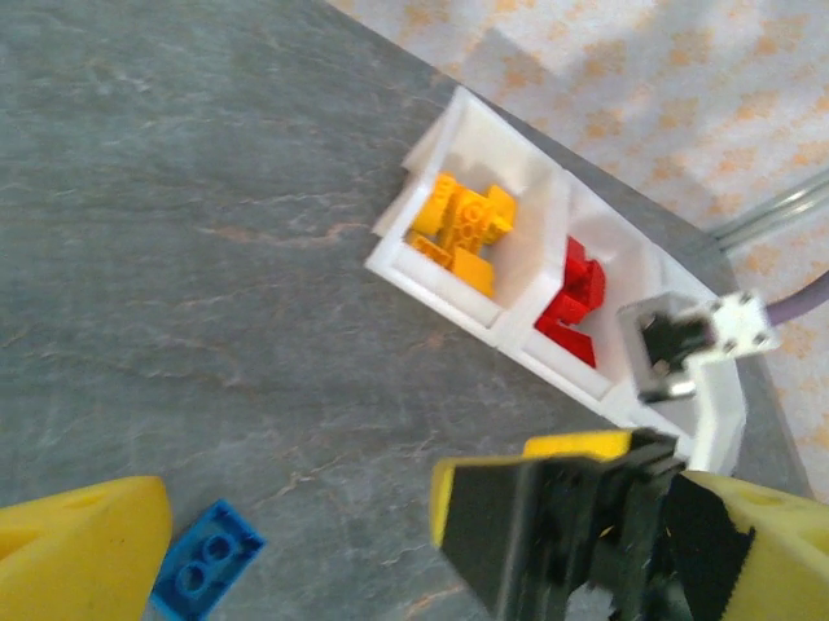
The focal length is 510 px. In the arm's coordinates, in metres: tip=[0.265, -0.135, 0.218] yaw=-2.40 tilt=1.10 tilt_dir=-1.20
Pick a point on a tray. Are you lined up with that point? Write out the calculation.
Tray: at (441, 277)
Going straight down, the gripper lands at: (180, 563)
Gap right in the picture: about 0.133 m
Gap up in the picture: about 0.189 m
Picture right, in the arm's axes = (cos(yaw), sin(yaw)) = (cos(-2.40), sin(-2.40)) = (-0.737, -0.675)
Picture up, in the arm's axes = (-sin(yaw), cos(yaw)) = (0.675, -0.737)
Move = gap right * picture right + gap up * picture up = 0.133 * (-0.737, -0.675) + 0.189 * (0.675, -0.737) = (0.030, -0.229) m
Target = tip + move = (0.265, -0.135) + (0.030, -0.229) = (0.295, -0.364) m
Length of the move = sqrt(0.030^2 + (-0.229)^2) = 0.231 m
Lined up (within 0.02 m)? 0.231 >= 0.02, so no
